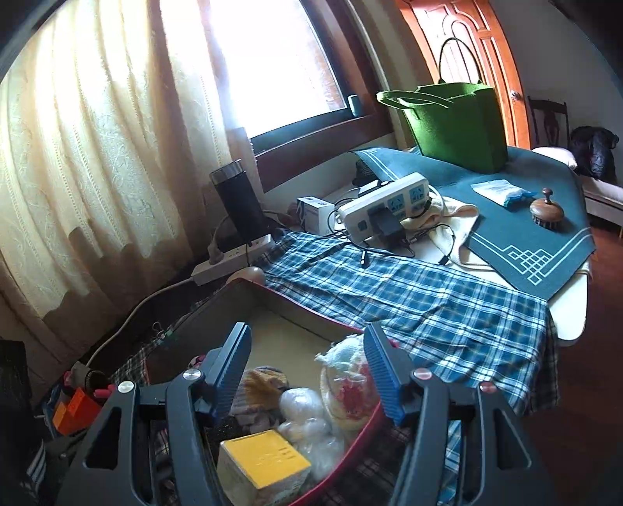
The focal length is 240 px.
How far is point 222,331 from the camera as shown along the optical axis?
31.0 cm

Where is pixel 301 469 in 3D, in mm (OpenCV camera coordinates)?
(-3, 132, 114)

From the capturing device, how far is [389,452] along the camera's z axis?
0.132 metres

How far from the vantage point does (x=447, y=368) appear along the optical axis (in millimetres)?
169

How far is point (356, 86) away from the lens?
2.802 ft

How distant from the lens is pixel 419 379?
0.070 meters

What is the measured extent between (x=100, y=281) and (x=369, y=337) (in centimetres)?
62.0

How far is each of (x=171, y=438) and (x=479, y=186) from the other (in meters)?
0.642

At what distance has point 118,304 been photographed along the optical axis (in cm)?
47.2

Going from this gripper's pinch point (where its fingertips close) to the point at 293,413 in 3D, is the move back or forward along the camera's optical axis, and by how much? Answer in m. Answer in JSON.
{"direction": "forward", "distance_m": 0.023}

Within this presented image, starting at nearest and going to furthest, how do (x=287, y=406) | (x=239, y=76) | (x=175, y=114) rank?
(x=287, y=406) < (x=175, y=114) < (x=239, y=76)

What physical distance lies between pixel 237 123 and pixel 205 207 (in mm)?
231

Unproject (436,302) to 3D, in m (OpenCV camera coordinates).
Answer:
(0.141, 0.040, 0.230)

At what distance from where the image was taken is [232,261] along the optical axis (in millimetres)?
450

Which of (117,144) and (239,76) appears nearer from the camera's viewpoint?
(117,144)

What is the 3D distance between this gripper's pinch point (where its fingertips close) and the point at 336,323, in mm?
68

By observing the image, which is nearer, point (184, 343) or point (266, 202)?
point (184, 343)

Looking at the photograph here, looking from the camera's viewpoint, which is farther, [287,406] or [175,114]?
[175,114]

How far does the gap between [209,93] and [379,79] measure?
2.602ft

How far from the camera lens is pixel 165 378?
0.789 feet

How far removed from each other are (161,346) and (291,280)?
0.208 meters

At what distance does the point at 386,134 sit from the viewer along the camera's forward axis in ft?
3.187

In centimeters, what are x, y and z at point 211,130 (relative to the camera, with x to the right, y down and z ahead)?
(-24.2, -34.2, 50.5)

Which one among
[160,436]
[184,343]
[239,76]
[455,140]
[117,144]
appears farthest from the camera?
[239,76]

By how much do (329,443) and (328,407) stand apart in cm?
2.9

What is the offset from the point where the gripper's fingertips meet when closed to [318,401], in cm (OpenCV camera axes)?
(0.8, 6.4, 2.8)

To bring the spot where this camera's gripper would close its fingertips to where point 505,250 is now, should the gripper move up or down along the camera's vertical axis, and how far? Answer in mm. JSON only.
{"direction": "up", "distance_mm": 60}
